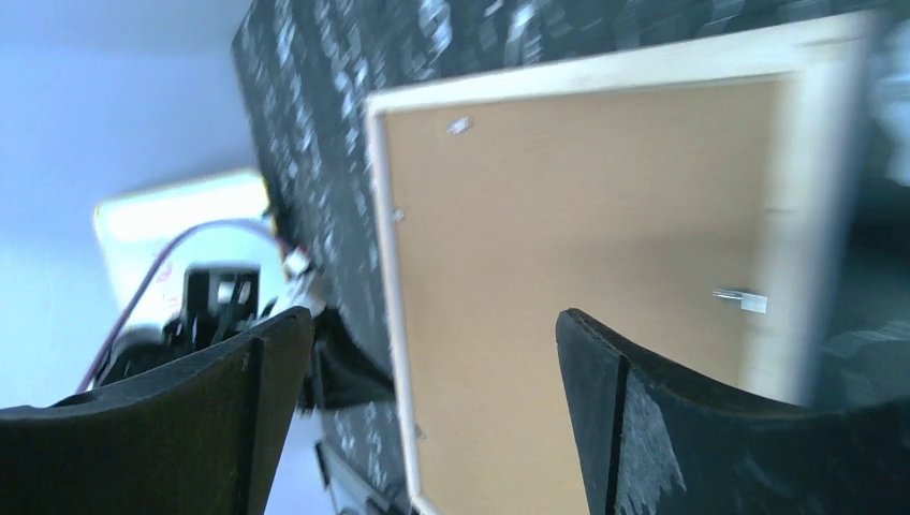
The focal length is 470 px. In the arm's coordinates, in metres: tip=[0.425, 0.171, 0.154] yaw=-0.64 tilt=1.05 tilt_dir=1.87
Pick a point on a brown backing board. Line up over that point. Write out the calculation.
Brown backing board: at (583, 206)
Where the gripper would land: (667, 243)
Error right in the image: about -0.053 m
Error up in the image: about 0.009 m
Image right, in the arm's axes = (cos(yaw), sin(yaw)) = (cos(-0.64), sin(-0.64)) = (0.802, -0.597)
Image up, in the arm's axes = (-sin(yaw), cos(yaw)) = (0.597, 0.802)
Move = error right * image right + error up * image up = -0.053 * (0.802, -0.597) + 0.009 * (0.597, 0.802) = (-0.037, 0.039) m
New position = tip + move = (0.425, 0.171) + (-0.037, 0.039) = (0.388, 0.210) m
Distance to move = sqrt((-0.037)^2 + 0.039^2) = 0.054 m
Lined up before the move (within 0.02 m)? 0.054 >= 0.02, so no
